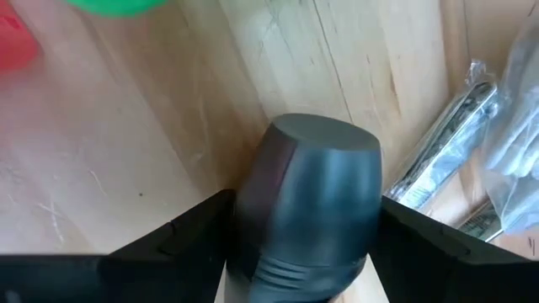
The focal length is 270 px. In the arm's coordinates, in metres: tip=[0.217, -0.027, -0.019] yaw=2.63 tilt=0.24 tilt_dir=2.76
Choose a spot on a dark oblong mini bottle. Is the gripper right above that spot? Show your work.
Dark oblong mini bottle: at (307, 198)
Spot straight below the gripper: (295, 199)
Error right in the image ≈ -0.007 m (measured in the arm's xy plane; from this camera angle, the point appears right of the landing spot)
Error up in the image ≈ 0.018 m
Image right, in the arm's axes = (cos(yaw), sin(yaw)) = (cos(2.63), sin(2.63)) = (-0.872, 0.490)
Image up, in the arm's axes = (-sin(yaw), cos(yaw)) = (-0.490, -0.872)
Move = error right · image right + error up · image up = -0.007 · (-0.872, 0.490) + 0.018 · (-0.490, -0.872) = (-0.003, -0.019) m
Target = tip + move = (0.217, -0.027) + (-0.003, -0.019) = (0.214, -0.046) m
Distance to move = √((-0.003)² + (-0.019)²) = 0.019 m
Lined up (within 0.02 m)? 0.019 < 0.02, so yes
